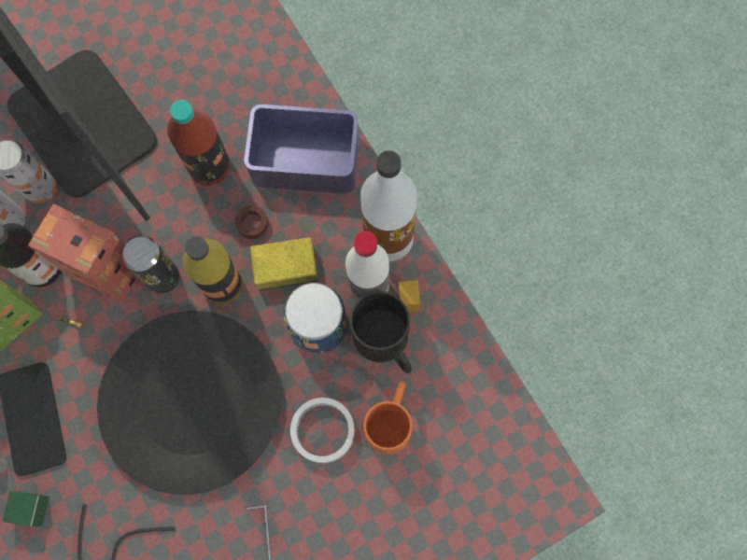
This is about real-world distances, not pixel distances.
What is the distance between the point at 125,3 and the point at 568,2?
1.235 meters

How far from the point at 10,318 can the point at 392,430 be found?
578 millimetres

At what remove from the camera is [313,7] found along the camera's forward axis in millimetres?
2279

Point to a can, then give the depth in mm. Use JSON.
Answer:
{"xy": [25, 173], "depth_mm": 1290}

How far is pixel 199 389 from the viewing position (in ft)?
4.286

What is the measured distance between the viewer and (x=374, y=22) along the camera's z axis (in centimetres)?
226.5

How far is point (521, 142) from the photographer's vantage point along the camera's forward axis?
217.1 centimetres

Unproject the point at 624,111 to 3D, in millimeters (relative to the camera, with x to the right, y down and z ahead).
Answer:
(622, -418, 2188)

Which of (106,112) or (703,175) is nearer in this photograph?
(106,112)

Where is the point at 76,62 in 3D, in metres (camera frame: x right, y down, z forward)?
(-0.488, -0.358, 1.446)

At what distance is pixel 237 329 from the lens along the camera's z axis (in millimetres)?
1316

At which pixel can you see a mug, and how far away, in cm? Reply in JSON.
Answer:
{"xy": [381, 328], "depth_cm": 132.6}

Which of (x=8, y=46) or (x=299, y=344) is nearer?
(x=8, y=46)

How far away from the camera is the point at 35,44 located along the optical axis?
146.7 centimetres

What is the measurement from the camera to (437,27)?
225.8 cm

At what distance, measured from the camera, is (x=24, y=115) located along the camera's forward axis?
142.3 cm

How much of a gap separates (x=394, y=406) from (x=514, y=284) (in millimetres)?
908

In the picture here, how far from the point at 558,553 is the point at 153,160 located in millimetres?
1202

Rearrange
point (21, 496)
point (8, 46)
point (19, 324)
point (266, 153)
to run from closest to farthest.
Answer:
point (8, 46), point (21, 496), point (19, 324), point (266, 153)
